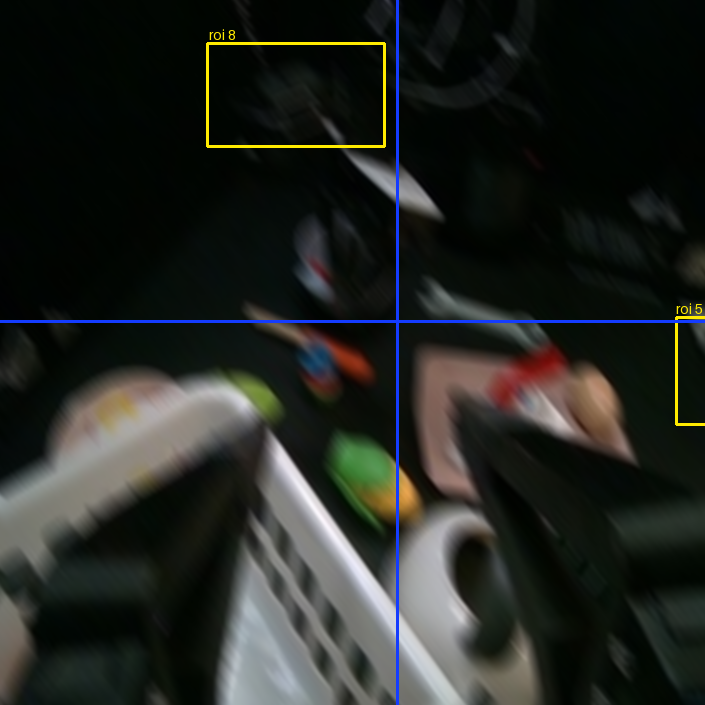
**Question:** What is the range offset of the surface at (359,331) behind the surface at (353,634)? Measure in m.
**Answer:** 0.330 metres

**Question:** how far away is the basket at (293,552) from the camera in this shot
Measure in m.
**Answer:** 0.278 metres

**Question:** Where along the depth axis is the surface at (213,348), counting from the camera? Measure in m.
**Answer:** 0.527 metres

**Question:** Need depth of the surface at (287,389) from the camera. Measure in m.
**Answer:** 0.498 metres

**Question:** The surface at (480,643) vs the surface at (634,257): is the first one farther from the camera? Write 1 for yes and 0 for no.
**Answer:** 0

